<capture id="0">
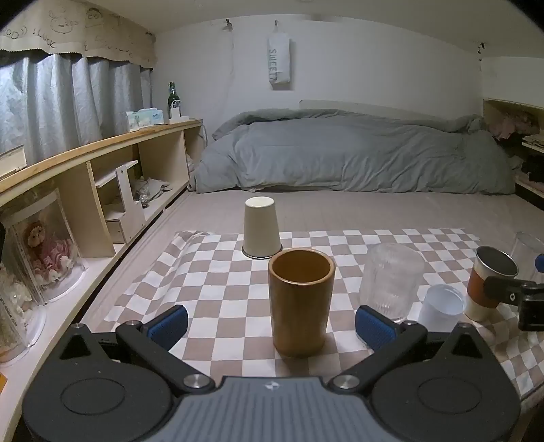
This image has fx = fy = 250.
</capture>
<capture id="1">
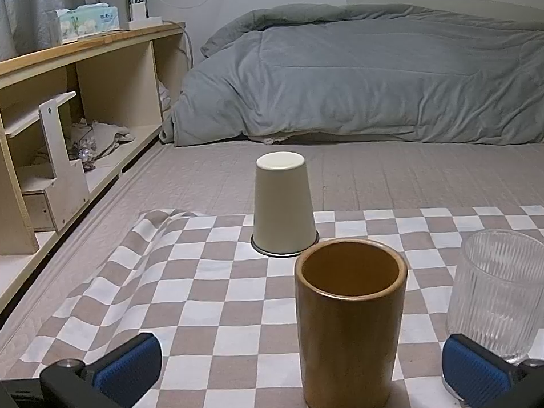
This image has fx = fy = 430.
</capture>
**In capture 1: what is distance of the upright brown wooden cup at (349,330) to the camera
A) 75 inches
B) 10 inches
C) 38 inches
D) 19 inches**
B) 10 inches

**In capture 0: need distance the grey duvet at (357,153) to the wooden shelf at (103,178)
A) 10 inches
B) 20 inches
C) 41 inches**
C) 41 inches

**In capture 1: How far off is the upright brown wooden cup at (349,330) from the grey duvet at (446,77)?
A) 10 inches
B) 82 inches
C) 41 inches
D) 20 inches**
C) 41 inches

